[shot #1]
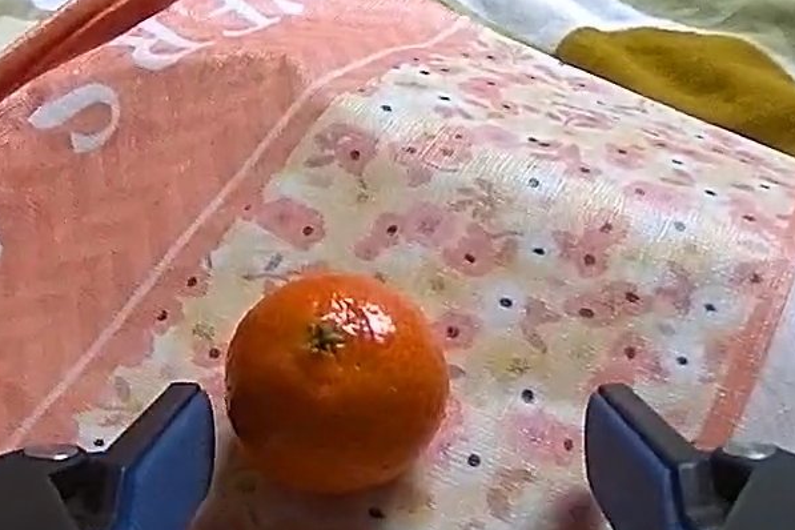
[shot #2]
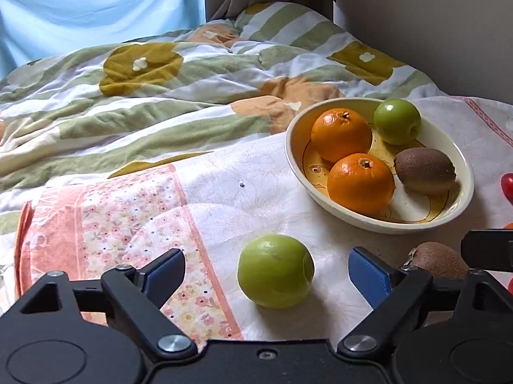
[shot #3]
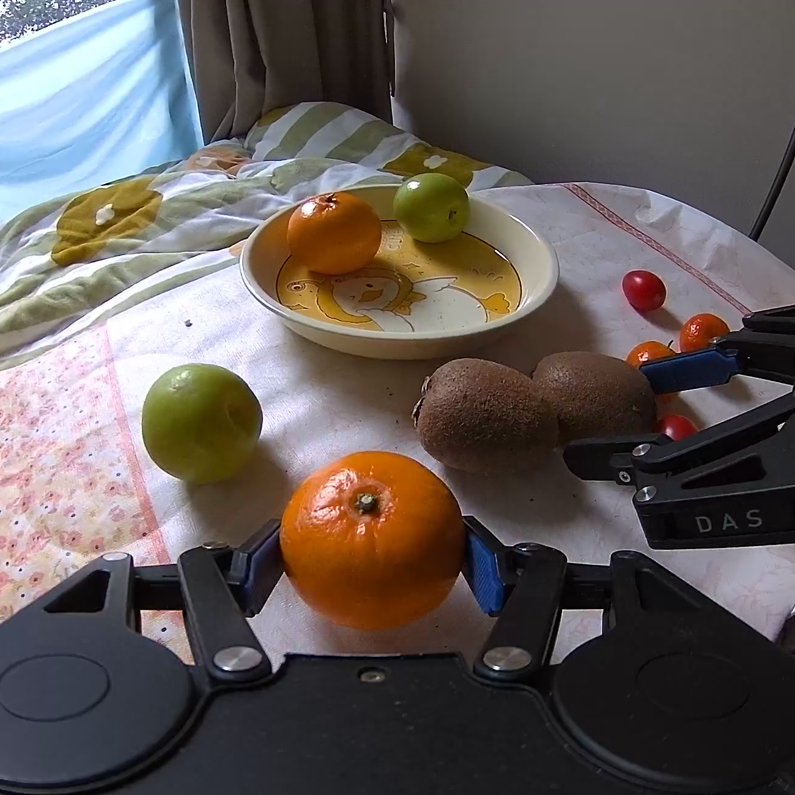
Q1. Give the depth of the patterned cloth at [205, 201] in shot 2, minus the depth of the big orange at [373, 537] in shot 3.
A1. 18.1 cm.

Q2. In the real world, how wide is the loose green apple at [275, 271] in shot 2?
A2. 5.2 cm.

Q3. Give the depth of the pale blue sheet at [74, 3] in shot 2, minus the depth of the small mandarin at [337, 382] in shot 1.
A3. 87.4 cm.

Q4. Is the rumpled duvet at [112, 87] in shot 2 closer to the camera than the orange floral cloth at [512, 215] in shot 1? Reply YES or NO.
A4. NO.

